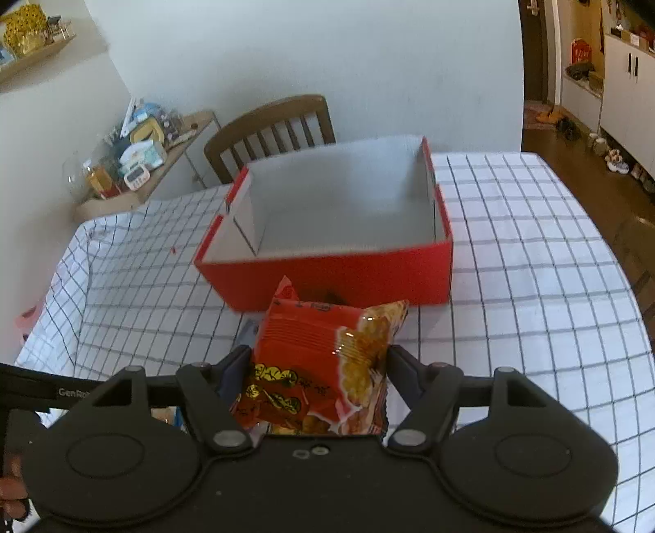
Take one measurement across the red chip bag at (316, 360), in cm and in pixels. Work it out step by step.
Physical span ~ 5.5 cm
Endpoints: (255, 343), (384, 380)
Apparent span = sqrt((384 - 255)**2 + (380 - 343)**2) = 134 px
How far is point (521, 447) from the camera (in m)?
0.046
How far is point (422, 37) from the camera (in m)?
0.779
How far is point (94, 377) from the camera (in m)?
0.404
